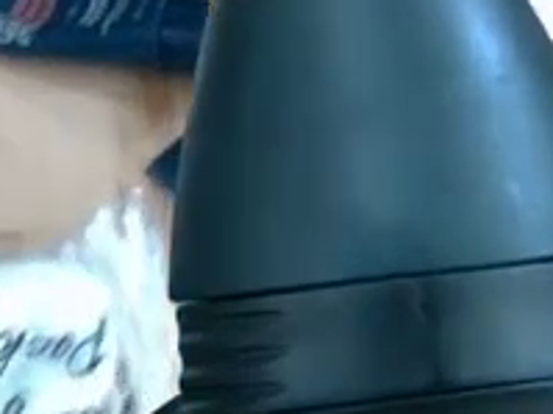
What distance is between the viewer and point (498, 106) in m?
0.080

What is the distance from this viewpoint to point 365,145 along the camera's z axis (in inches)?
3.09

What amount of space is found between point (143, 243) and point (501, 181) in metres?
0.213

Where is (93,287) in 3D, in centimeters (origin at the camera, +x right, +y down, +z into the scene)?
(-5.3, 2.4, 26.8)

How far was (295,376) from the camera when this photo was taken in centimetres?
7.6

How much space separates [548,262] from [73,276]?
0.689 ft

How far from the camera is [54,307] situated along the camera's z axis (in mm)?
261

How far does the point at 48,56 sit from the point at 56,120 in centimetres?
2.5

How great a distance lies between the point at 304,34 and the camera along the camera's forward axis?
83 mm

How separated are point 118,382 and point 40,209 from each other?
0.083 m

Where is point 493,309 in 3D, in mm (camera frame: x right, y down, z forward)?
(18, 9, 75)

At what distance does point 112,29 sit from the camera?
0.329 metres

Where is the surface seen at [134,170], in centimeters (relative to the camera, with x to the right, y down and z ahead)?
(-4.8, -1.2, 32.1)

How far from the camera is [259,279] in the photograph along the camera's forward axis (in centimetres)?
7.9

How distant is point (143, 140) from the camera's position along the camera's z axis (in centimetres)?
32.7

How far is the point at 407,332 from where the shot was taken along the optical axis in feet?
0.244

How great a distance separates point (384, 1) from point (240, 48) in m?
0.014
